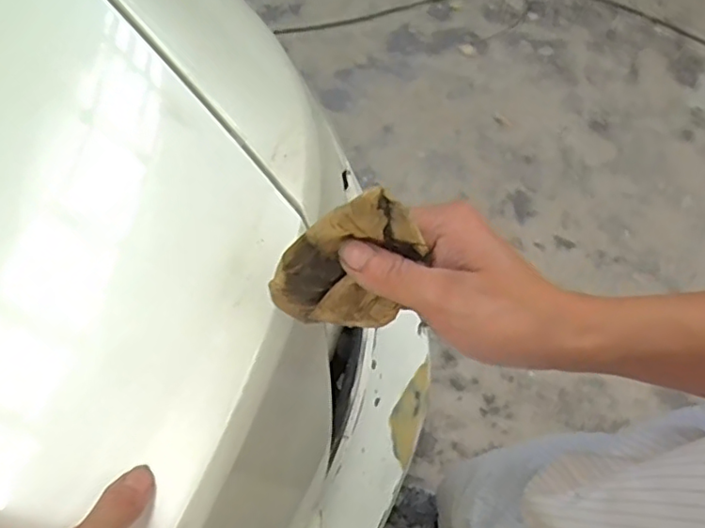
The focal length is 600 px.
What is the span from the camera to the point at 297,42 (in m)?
1.72

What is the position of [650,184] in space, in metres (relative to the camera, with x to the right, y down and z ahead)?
(0.750, -0.200, 1.506)

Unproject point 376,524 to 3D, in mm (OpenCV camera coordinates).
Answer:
(29, 311, 711)

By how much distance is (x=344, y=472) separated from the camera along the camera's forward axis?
2.236 ft

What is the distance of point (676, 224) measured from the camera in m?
1.50

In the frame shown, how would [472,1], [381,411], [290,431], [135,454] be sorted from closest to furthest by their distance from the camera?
[135,454] → [290,431] → [381,411] → [472,1]

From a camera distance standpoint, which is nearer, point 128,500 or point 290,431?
point 128,500

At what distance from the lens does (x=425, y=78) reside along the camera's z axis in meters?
1.57

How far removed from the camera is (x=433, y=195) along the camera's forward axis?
5.046 feet

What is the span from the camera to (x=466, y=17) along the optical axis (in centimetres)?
165.8

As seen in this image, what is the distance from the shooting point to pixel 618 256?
1.45 m

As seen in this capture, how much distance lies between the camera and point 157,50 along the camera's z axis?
0.44m

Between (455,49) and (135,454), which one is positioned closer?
(135,454)

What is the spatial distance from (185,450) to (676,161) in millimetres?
1551

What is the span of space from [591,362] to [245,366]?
20.9 cm

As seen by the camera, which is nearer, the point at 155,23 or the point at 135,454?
the point at 135,454

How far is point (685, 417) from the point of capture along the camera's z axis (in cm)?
39.9

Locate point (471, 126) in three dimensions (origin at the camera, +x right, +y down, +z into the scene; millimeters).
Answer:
(310, -359, 1556)

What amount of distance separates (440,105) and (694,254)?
735mm

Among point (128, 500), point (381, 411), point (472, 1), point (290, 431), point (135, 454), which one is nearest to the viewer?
point (128, 500)

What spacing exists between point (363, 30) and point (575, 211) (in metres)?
0.76

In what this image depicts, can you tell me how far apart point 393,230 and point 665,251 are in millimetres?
1393

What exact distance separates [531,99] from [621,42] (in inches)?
13.60
